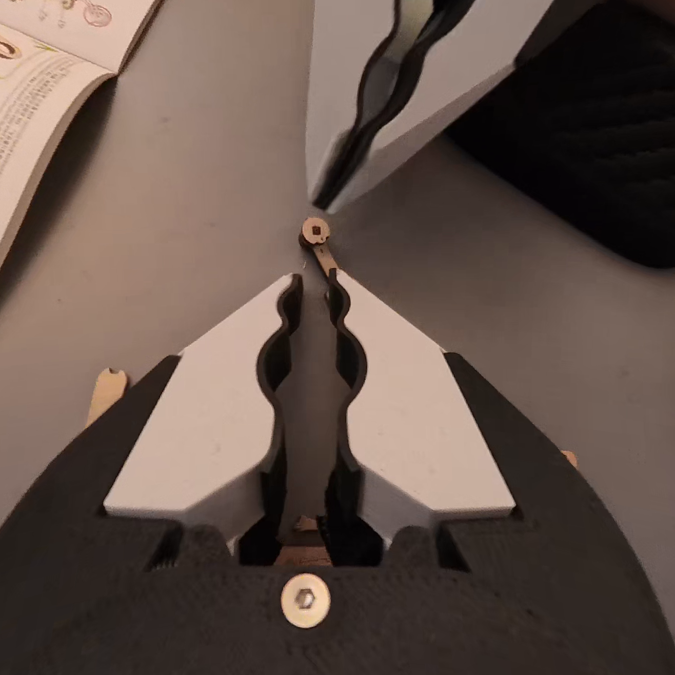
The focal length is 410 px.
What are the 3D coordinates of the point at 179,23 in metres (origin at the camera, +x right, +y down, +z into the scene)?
(-0.067, -0.134, 0.164)

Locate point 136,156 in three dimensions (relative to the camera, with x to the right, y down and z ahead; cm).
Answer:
(-7.6, -6.9, 14.8)

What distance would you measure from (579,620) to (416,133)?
0.11 m

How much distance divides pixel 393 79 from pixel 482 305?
11.6cm

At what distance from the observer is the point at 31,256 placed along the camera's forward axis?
0.430ft

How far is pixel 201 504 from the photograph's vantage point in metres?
0.07

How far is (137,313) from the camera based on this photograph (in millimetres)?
138

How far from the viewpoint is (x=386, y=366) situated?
0.305ft

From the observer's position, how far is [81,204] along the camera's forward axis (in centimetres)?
13.9

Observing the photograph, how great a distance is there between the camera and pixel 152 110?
0.503 feet

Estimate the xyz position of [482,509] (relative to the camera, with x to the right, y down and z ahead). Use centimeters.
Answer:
(2.2, 2.6, 6.7)

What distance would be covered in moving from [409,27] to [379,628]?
247 mm

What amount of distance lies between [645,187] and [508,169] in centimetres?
6.6

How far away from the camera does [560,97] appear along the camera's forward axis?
19.6cm

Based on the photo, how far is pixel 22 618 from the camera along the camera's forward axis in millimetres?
53

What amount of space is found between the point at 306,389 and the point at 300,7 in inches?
6.98

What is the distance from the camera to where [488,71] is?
110mm
